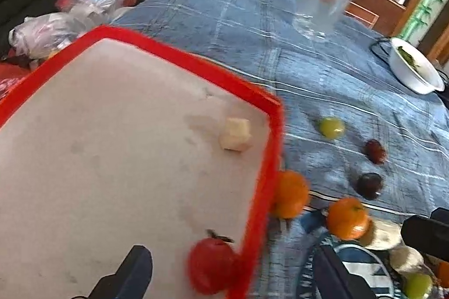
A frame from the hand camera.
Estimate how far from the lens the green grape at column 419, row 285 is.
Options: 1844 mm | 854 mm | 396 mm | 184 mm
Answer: 184 mm
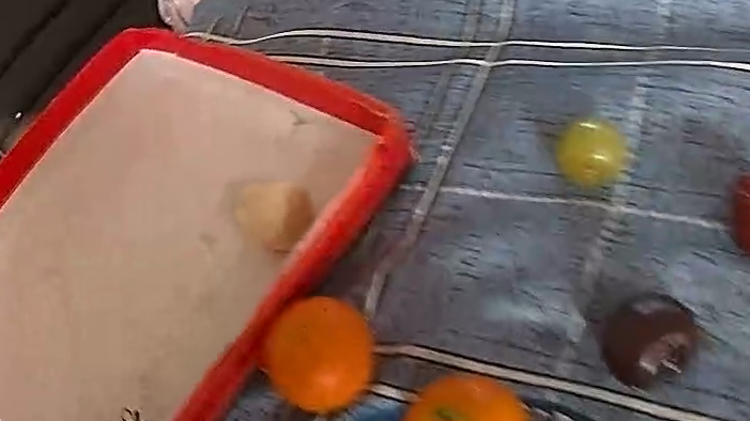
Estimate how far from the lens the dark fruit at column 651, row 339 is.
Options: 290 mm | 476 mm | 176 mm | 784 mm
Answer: 176 mm
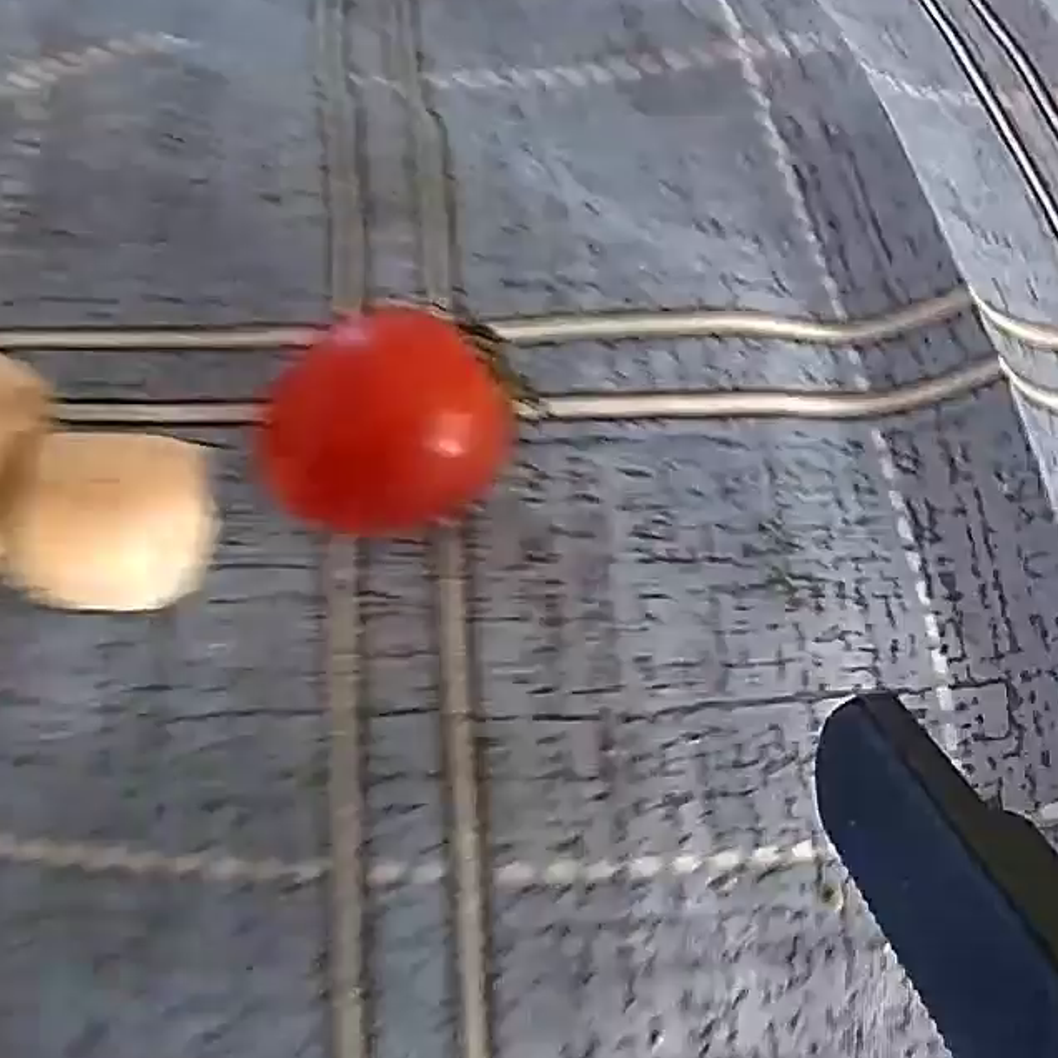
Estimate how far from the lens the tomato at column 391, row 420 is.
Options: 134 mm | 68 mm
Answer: 134 mm
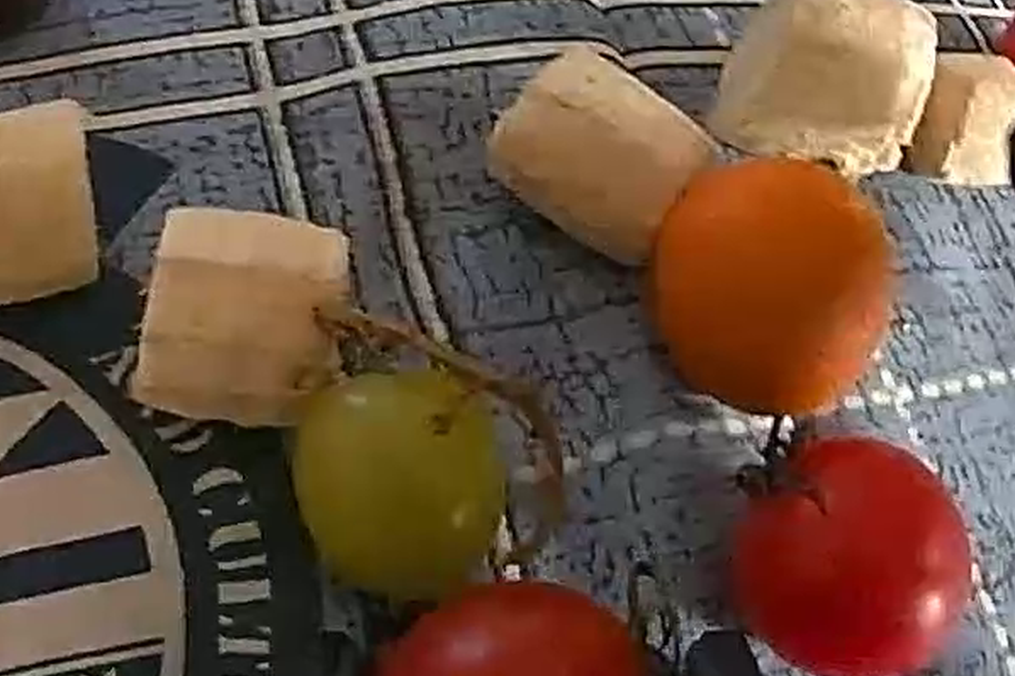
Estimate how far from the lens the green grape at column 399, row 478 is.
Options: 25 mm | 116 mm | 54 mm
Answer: 116 mm
